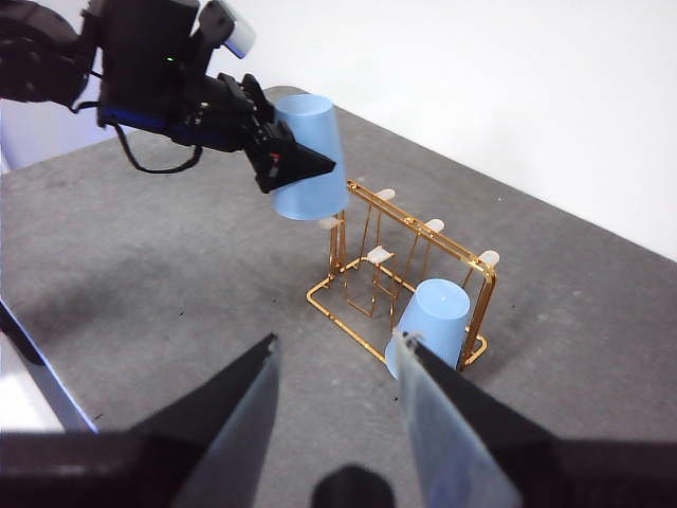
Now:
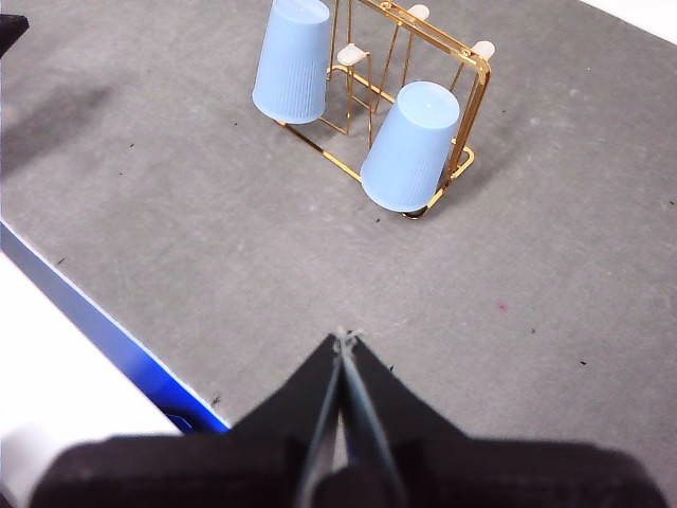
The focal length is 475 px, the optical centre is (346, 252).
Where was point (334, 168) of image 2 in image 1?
[357, 346]
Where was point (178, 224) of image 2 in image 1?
hidden
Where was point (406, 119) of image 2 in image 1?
[423, 310]
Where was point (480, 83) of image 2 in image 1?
[488, 284]
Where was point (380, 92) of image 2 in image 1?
[402, 282]
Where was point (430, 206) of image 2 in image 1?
hidden
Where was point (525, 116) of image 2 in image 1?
[533, 312]
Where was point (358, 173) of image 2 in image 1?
[379, 351]
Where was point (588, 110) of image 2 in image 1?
[591, 311]
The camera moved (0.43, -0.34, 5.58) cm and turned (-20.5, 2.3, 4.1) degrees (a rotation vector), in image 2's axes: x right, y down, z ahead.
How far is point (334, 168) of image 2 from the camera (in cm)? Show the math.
Match in image 1: (357, 346)
Lens distortion: small
With the camera's turn undone = (357, 346) rotated by (20.5, -2.3, -4.1) degrees = (338, 174)
Shift in y = 174 - 168 = 6 px, too small to triangulate
Depth by eye: about 55.2 cm
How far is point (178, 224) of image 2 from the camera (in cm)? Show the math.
Match in image 1: hidden, so can't triangulate
Depth by eye: about 50.5 cm
